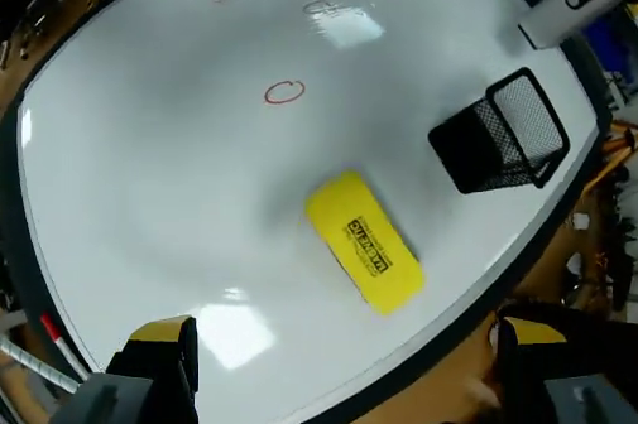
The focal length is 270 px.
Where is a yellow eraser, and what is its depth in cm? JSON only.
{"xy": [345, 213], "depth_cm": 19.7}
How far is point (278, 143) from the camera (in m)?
0.214
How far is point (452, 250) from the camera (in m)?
0.239
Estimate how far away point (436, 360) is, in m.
0.231
